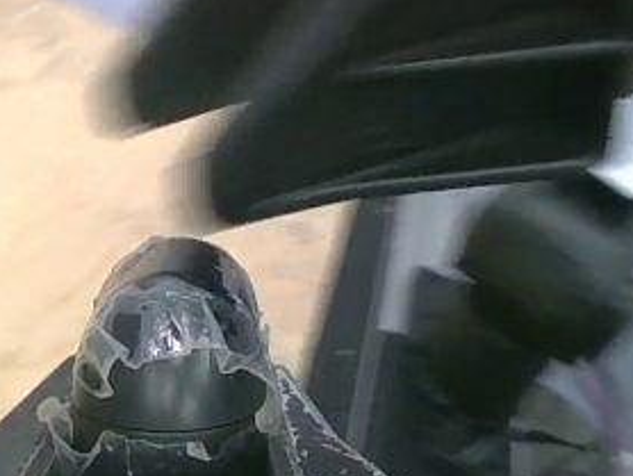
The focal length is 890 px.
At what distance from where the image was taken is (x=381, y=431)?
17.98 inches

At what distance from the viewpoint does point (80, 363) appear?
0.106 metres

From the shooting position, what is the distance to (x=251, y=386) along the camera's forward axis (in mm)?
106

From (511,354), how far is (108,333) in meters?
0.370

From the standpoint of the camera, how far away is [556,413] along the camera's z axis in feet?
1.691

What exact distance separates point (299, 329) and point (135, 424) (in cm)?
40.1

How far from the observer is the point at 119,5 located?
0.713 metres

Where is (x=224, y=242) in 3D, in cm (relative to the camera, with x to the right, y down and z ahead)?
(-5.6, 0.3, 52.6)

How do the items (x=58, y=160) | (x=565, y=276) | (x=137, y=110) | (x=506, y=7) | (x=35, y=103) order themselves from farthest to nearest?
1. (x=35, y=103)
2. (x=58, y=160)
3. (x=565, y=276)
4. (x=137, y=110)
5. (x=506, y=7)

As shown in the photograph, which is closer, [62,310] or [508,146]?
[508,146]

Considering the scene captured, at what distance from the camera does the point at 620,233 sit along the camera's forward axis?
0.407 m

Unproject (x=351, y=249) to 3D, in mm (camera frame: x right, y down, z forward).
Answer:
(22, 7, 586)

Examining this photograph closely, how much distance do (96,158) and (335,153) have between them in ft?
1.339

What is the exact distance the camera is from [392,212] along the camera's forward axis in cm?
64.4

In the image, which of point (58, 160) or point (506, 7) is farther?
point (58, 160)

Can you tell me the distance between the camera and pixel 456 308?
47.6 centimetres

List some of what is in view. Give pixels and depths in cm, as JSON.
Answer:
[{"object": "small black egg-shaped charging case", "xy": [165, 392], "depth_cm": 9.8}]
